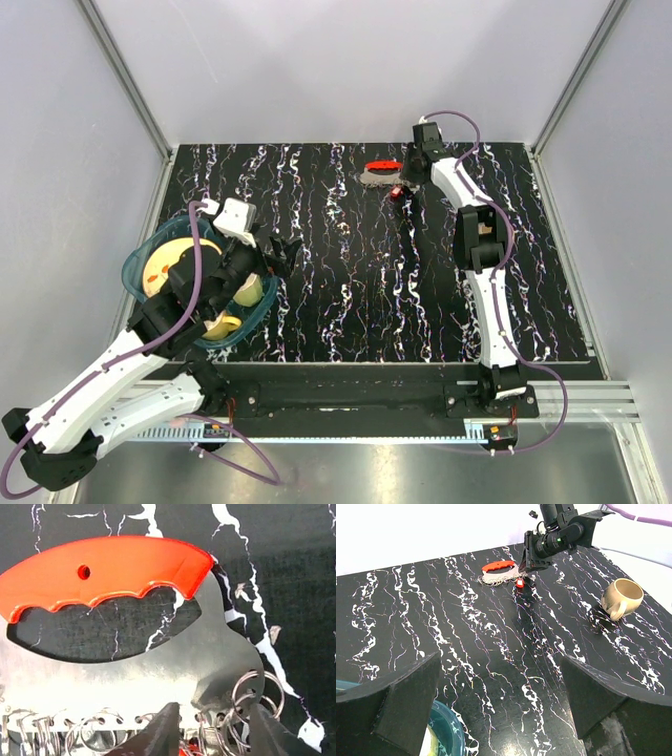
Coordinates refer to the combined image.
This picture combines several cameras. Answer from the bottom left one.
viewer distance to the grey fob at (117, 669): 17.6 cm
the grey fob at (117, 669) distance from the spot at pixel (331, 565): 10.6 cm
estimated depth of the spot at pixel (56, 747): 19.2 cm
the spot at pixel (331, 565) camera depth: 14.1 cm
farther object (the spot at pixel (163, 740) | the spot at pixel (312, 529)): The spot at pixel (312, 529)
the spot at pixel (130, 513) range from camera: 17.1 cm
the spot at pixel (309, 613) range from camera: 14.5 cm
